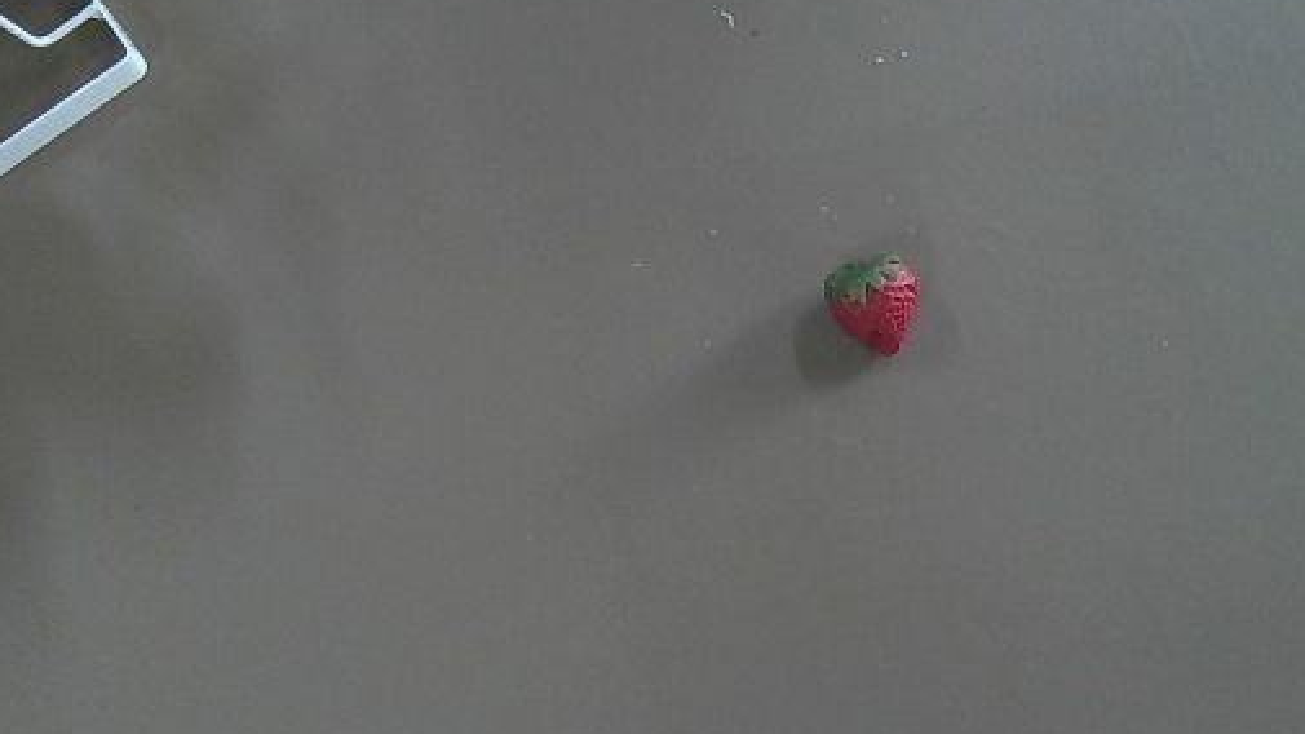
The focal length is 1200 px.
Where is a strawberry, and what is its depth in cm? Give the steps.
Location: (874, 295)
Edge pixels: (846, 330), (910, 266)
Size in pixels = sqrt((910 - 846)^2 + (330 - 266)^2) = 91 px
Actual size ≈ 3.2 cm
Distance = focal length * actual size / size in pixels = 1200 * 3.2 / 91 = 42.2 cm
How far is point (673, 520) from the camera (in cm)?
43.3
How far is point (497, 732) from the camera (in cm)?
41.9
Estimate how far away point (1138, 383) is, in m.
0.442
